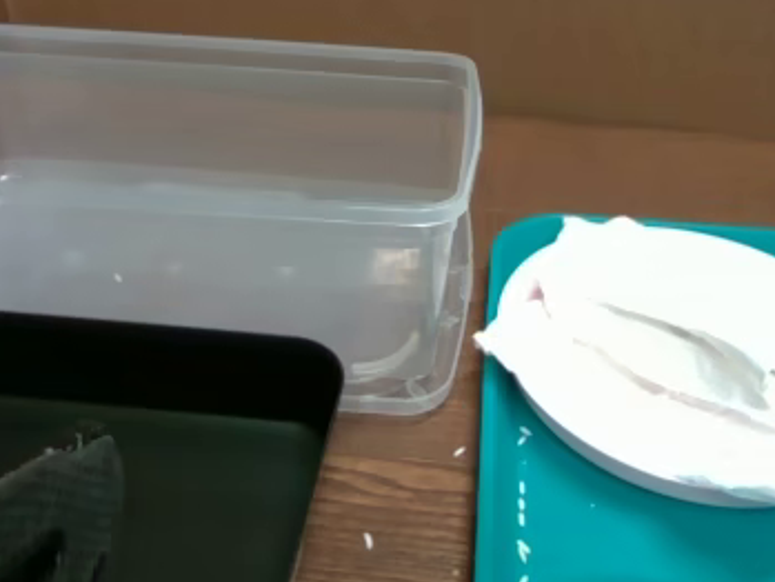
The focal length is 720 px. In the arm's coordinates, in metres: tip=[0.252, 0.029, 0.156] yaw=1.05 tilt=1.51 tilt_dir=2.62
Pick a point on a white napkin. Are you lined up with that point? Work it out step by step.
White napkin: pixel (640, 347)
Going straight down, the gripper lands: below the picture
Error right in the picture ≈ 0.093 m
Error up in the picture ≈ 0.201 m
Picture right, in the arm's axes = (cos(yaw), sin(yaw)) = (cos(1.05), sin(1.05)) = (0.498, 0.867)
Picture up, in the arm's axes = (-sin(yaw), cos(yaw)) = (-0.867, 0.498)
Move = error right · picture right + error up · picture up = 0.093 · (0.498, 0.867) + 0.201 · (-0.867, 0.498) = (-0.128, 0.181) m
Goal = tip + move = (0.252, 0.029) + (-0.128, 0.181) = (0.124, 0.210) m
Distance to move = √((-0.128)² + 0.181²) = 0.222 m
Lined up (within 0.02 m)? 0.222 ≥ 0.02, so no
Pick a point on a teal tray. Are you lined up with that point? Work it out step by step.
Teal tray: pixel (622, 540)
Going straight down, the gripper lands: below the picture
Error right in the picture ≈ 0.070 m
Error up in the picture ≈ 0.107 m
Picture right, in the arm's axes = (cos(yaw), sin(yaw)) = (cos(1.05), sin(1.05)) = (0.498, 0.867)
Picture up, in the arm's axes = (-sin(yaw), cos(yaw)) = (-0.867, 0.498)
Move = error right · picture right + error up · picture up = 0.070 · (0.498, 0.867) + 0.107 · (-0.867, 0.498) = (-0.058, 0.114) m
Goal = tip + move = (0.252, 0.029) + (-0.058, 0.114) = (0.194, 0.143) m
Distance to move = √((-0.058)² + 0.114²) = 0.128 m
Lined up (within 0.02 m)? 0.128 ≥ 0.02, so no
